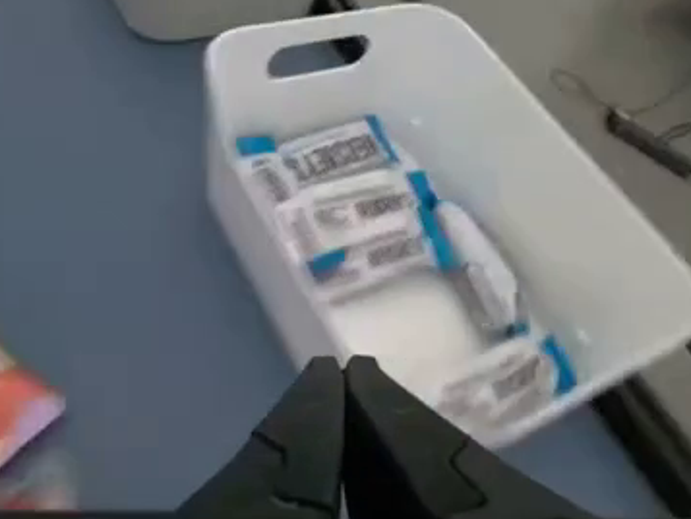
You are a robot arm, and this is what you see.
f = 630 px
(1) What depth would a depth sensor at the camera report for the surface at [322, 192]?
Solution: 30.6 cm or so.
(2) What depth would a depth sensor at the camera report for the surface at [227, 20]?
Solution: 37.4 cm or so.
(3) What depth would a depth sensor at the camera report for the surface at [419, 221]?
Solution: 30.3 cm or so.
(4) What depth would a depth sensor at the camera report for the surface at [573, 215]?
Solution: 28.8 cm or so.
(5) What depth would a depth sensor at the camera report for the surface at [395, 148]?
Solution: 35.8 cm or so.
